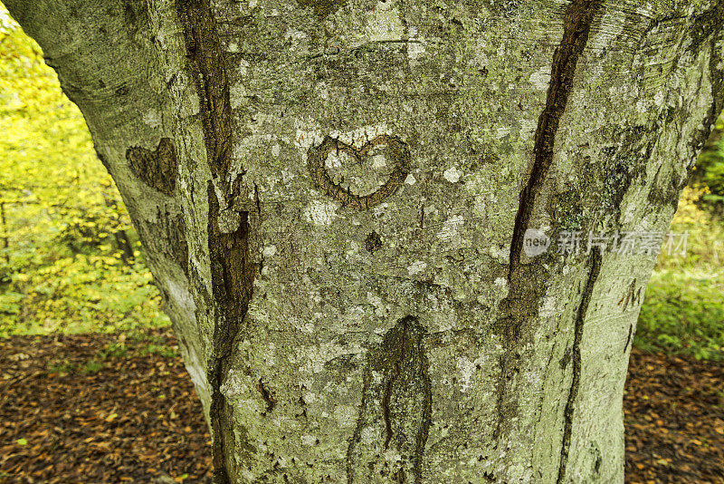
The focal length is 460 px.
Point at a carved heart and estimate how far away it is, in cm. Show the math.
Position in the image: (359, 157)
Opposite edges: (309, 172), (409, 165)
Span in pixels = √((409 − 309)² + (172 − 165)²) = 100 px
Physical span ≈ 14.0 cm
Depth = focal length × physical span ÷ span in pixels = 460 × 14.0 ÷ 100 = 64.4 cm
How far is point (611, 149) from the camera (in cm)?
70.3
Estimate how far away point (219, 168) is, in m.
0.680
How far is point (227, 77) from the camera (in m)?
0.648
